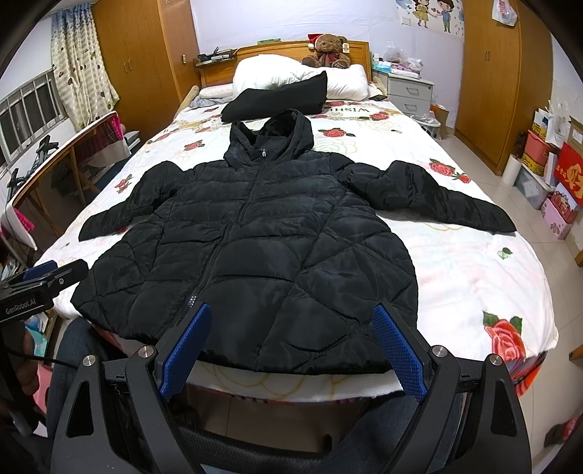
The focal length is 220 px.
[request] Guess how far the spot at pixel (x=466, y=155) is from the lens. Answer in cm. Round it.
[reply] 139
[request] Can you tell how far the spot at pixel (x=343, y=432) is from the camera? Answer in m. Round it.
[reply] 0.45
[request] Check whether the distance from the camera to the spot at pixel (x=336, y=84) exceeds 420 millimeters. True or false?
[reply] True.
